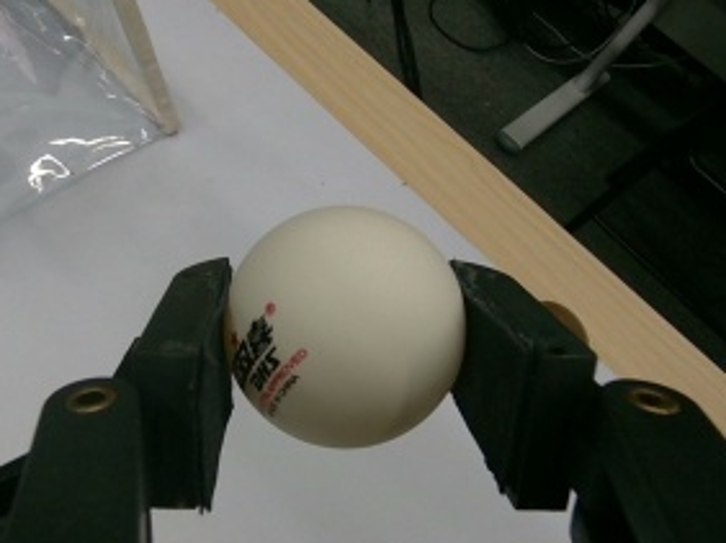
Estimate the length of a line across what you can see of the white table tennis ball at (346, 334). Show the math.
True size ≈ 3.8 cm
Edges: (346, 207), (346, 446)
Apparent size = 446 - 207 = 239 px
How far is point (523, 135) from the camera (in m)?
1.35
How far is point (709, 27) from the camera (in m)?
1.23
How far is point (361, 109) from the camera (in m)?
0.44
